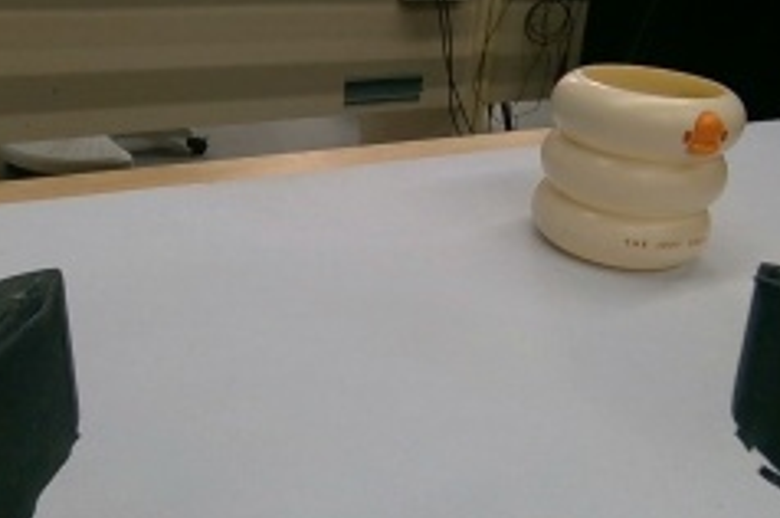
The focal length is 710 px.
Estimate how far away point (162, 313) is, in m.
0.341
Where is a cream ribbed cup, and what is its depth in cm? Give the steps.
Location: (637, 162)
Opposite edges: (541, 147), (723, 186)
Size in pixels = √((723 − 541)² + (186 − 147)²) = 186 px
True size ≈ 10.0 cm
Depth = focal length × true size / size in pixels = 710 × 10.0 / 186 = 38.2 cm
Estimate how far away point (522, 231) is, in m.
0.450
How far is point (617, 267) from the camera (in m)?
0.404
